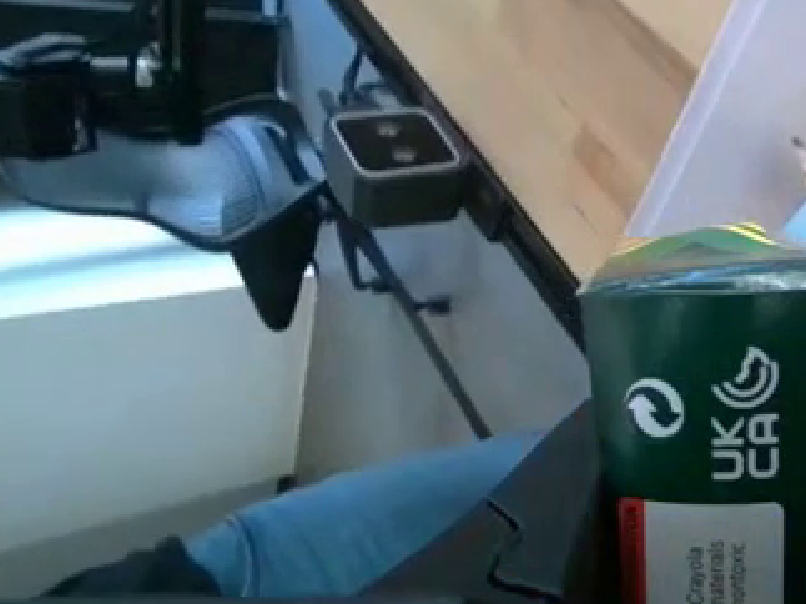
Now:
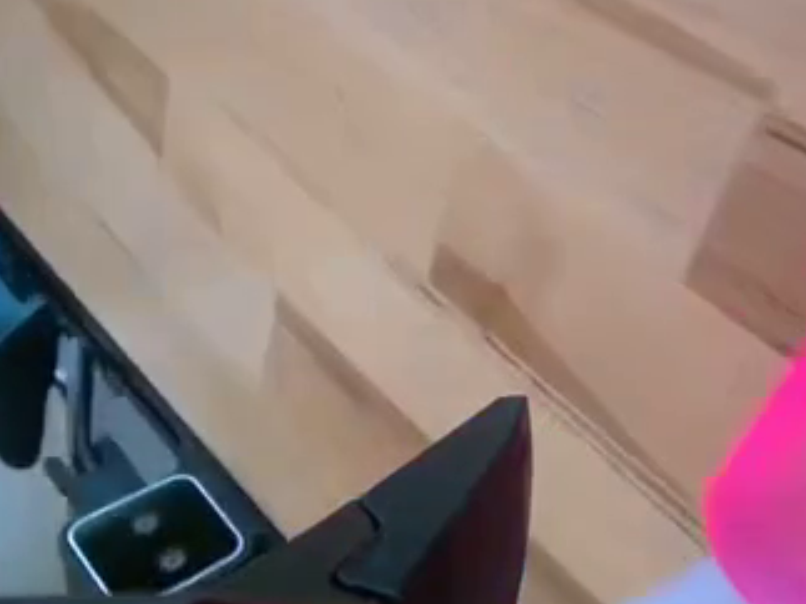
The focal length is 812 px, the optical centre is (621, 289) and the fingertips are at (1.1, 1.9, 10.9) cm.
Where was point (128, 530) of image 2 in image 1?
[375, 131]
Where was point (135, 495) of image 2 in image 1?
[384, 113]
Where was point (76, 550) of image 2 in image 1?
[336, 131]
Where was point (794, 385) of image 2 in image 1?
out of view
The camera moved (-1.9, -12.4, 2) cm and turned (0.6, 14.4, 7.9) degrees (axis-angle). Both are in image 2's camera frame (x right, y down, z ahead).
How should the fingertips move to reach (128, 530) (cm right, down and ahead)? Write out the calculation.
Match in image 1: (375, 131)
Lens distortion: small
Without the rotation = (375, 131) rotated by (-0.6, -14.4, -7.9) degrees = (107, 176)
Parallax in y = 176 - 530 = -354 px
Pixels from centre = 176 - 289 = -113 px
Depth = (focal length · move down - pixels from centre · move ahead) / parallax = (812 · (-12.4) - (-113) · 2) / (-354) = (-10068.8 - (-226)) / (-354) = -9842.8 / (-354) = 27.8 cm
Right of the camera ≈ -17.1 cm
Down from the camera ≈ 8.4 cm
Offset = (right, down, depth) - fingertips = (-17.1, 8.4, 27.8) - (1.1, 1.9, 10.9) = (-18.2, 6.5, 16.9) cm
Would the fingertips close on that exact spot? no
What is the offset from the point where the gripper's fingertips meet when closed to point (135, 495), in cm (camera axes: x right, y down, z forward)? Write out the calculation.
Match in image 1: (384, 113)
Lens distortion: small
Without the rotation = (384, 113) rotated by (-0.6, -14.4, -7.9) degrees = (115, 155)
Parallax in y = 155 - 495 = -340 px
Pixels from centre = 155 - 289 = -134 px
Depth = (focal length · move down - pixels from centre · move ahead) / parallax = (812 · (-12.4) - (-134) · 2) / (-340) = (-10068.8 - (-268)) / (-340) = -9800.8 / (-340) = 28.8 cm
Right of the camera ≈ -17.4 cm
Down from the camera ≈ 7.4 cm
Offset = (right, down, depth) - fingertips = (-17.4, 7.4, 28.8) - (1.1, 1.9, 10.9) = (-18.5, 5.5, 17.9) cm
Would the fingertips close on that exact spot? no
